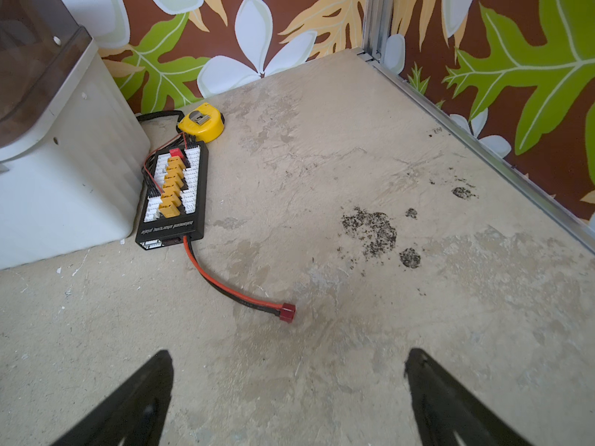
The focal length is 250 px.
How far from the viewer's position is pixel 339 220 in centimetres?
26.7

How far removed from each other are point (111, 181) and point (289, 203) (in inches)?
7.34

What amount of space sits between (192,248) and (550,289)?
320mm

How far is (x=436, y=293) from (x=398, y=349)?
5.7 centimetres

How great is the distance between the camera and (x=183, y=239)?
25.9 centimetres

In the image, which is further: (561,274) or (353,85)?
(353,85)

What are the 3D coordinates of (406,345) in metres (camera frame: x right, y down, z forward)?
(0.085, 0.090, 0.201)

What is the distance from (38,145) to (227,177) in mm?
173

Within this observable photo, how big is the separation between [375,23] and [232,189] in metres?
0.395

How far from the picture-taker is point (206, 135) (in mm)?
345

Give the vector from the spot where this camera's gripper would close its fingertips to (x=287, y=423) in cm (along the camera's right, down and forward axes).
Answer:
(-0.3, 8.6, 8.7)

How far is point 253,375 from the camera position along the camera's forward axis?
19.9 centimetres

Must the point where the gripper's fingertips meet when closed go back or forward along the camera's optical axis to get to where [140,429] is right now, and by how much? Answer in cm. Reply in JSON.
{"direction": "back", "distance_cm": 1.7}

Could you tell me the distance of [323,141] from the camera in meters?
0.333

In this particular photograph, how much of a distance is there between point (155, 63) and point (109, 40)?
6.1 centimetres

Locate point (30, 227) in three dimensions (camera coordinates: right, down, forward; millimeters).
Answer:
(-251, 4, 225)

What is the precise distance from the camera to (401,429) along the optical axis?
175mm

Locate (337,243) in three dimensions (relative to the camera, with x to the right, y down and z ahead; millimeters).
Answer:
(39, 20, 252)

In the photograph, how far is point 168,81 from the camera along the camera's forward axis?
0.415 m

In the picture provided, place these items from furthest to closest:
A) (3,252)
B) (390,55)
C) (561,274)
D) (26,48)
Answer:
1. (390,55)
2. (3,252)
3. (561,274)
4. (26,48)

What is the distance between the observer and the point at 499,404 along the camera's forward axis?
178 mm

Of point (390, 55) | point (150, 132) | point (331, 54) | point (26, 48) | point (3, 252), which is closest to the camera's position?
point (26, 48)

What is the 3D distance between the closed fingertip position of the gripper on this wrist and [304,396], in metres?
0.119

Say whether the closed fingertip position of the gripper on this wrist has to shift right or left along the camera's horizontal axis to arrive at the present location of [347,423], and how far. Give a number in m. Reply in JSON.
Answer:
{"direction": "right", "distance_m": 0.039}

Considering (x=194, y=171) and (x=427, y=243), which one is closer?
(x=427, y=243)

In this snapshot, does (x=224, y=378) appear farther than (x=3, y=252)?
No

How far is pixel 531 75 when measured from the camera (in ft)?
0.935
